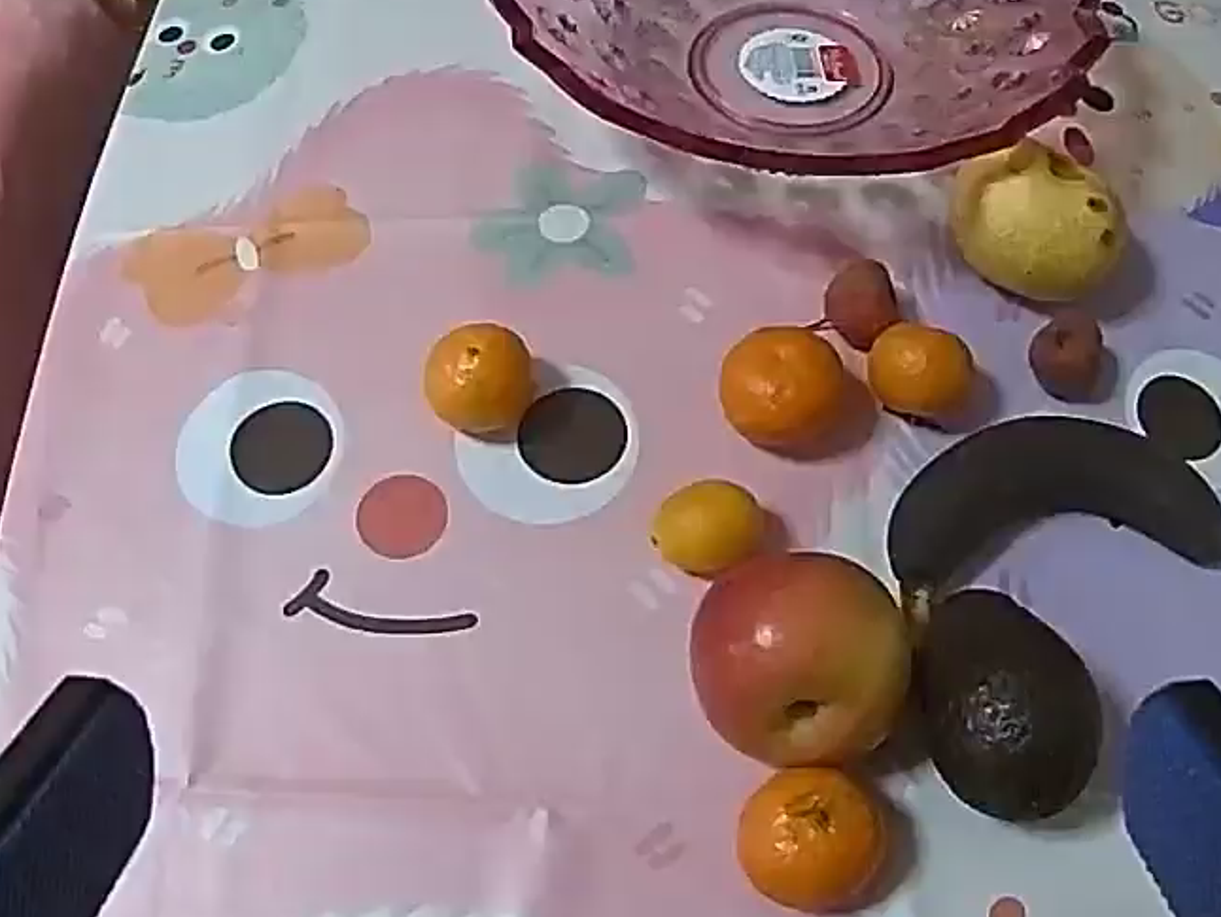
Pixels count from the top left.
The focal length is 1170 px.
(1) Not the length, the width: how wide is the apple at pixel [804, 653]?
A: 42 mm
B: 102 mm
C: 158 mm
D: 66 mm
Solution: D
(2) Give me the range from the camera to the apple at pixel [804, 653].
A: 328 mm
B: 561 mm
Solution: A
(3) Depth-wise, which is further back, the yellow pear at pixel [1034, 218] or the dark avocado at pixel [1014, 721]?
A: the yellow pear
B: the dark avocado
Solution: A
